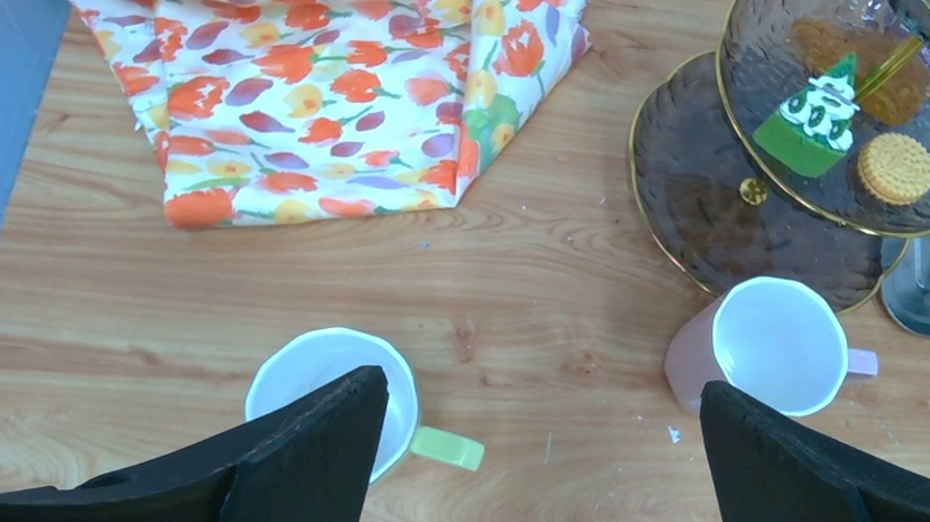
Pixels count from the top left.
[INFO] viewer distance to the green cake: 0.324 metres
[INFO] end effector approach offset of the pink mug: 0.142 metres
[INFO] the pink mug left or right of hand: right
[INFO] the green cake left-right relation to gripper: right
